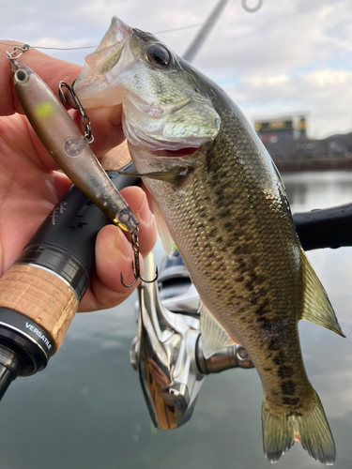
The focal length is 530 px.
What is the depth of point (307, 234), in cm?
22.3
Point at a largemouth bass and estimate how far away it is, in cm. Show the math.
Position in the image: (221, 220)
Endpoints: (120, 22), (330, 461)
Size in the image = √((330 − 120)² + (461 − 22)²) = 487 px
Real size ≈ 19.0 cm
Depth = focal length × real size ÷ size in the image = 530 × 19.0 ÷ 487 = 20.7 cm
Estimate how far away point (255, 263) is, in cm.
21.1
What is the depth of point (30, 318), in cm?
16.7
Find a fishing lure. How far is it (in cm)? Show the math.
Position in the image: (71, 149)
Endpoints: (9, 53), (156, 279)
Size in the image = √((156 − 9)² + (279 − 53)²) = 270 px
Real size ≈ 9.0 cm
Depth = focal length × real size ÷ size in the image = 530 × 9.0 ÷ 270 = 17.7 cm
